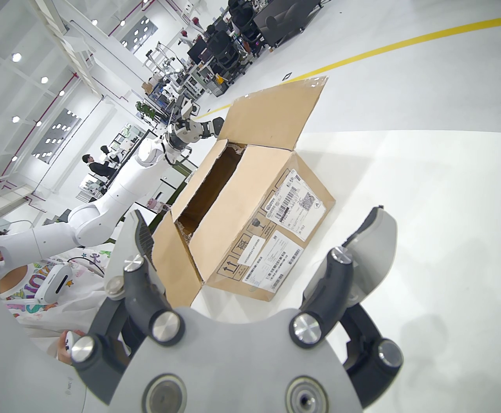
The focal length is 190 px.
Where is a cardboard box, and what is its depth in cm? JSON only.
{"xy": [245, 215], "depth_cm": 27.5}
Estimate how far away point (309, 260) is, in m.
0.342
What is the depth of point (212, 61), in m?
3.837
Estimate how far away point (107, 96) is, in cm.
578.1
